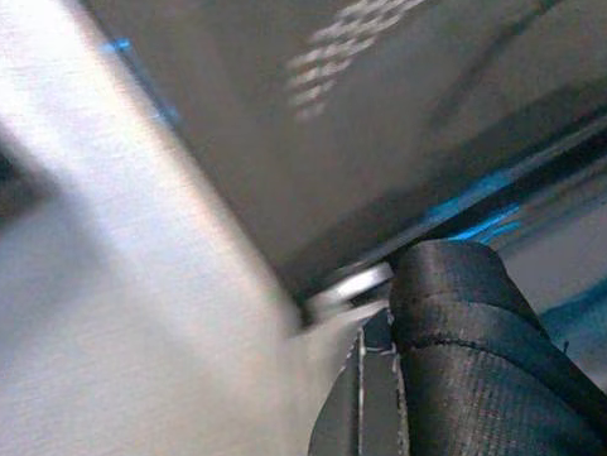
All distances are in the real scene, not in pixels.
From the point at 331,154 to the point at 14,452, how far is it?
0.766 feet

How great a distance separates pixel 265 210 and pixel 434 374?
0.769ft

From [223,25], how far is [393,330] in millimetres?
227

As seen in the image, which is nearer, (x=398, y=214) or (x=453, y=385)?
(x=453, y=385)

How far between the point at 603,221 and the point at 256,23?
23.8 centimetres

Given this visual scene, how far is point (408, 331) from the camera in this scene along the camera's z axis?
3.52 inches

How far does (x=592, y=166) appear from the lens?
1.006 feet

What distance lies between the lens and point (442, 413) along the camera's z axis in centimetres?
7.0

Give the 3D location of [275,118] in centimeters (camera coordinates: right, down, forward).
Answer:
(-1.5, -6.1, 29.2)

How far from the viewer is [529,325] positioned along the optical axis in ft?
0.290

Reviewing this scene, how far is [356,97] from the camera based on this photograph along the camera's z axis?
29.4 cm

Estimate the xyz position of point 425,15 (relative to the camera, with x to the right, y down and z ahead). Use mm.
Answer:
(68, -117, 284)

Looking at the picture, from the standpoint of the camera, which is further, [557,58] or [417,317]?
[557,58]

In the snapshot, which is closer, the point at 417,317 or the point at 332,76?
the point at 417,317

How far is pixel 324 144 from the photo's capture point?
29.9cm

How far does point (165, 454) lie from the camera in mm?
342

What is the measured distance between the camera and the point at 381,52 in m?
0.288

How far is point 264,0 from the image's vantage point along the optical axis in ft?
0.899

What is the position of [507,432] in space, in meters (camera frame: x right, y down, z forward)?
(0.027, 0.027, 0.065)

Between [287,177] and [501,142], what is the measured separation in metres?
0.133

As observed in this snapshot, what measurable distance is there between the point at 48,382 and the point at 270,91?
0.724ft
